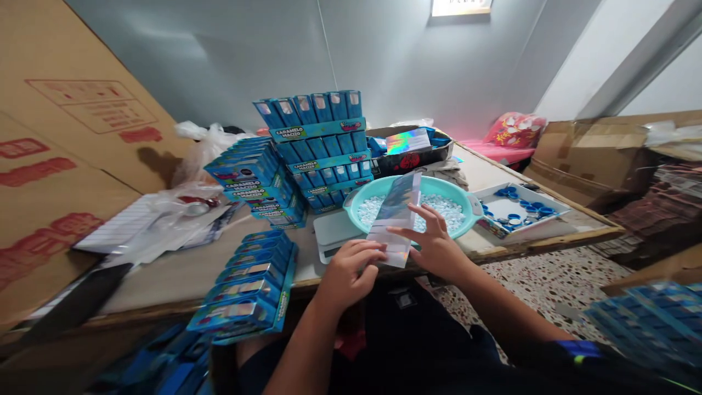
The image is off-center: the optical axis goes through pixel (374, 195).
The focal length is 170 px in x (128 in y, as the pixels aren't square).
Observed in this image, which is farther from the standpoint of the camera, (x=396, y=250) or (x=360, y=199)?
(x=360, y=199)

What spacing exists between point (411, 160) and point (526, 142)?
3.982 feet

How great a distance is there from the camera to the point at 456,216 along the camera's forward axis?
0.415 meters

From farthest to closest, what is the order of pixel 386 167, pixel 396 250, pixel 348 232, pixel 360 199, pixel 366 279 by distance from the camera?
pixel 386 167
pixel 360 199
pixel 348 232
pixel 396 250
pixel 366 279

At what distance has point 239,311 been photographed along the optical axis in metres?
0.245

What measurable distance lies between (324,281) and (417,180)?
29.2 centimetres

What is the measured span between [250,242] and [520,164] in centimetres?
173.4

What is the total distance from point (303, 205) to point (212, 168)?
0.284m

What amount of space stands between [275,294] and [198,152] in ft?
2.527

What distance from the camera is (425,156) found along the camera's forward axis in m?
0.629

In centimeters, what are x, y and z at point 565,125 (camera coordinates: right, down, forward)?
(111.9, -54.6, 102.3)

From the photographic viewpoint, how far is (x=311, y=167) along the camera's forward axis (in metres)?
0.446

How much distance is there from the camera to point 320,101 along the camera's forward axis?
1.165ft

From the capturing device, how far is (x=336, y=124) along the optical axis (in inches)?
15.54

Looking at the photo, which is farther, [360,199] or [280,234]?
[360,199]

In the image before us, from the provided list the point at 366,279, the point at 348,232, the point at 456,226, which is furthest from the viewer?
the point at 348,232

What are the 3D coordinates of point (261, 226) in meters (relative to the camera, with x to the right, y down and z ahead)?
(-0.371, 0.131, 0.570)

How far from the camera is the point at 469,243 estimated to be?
43.4 centimetres

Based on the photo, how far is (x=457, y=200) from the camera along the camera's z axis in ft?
1.547

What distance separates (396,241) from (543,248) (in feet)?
1.234

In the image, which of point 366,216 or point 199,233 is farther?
point 199,233

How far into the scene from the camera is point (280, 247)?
37.1cm

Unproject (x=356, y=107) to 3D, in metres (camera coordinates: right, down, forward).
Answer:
(-0.040, -0.260, 0.387)
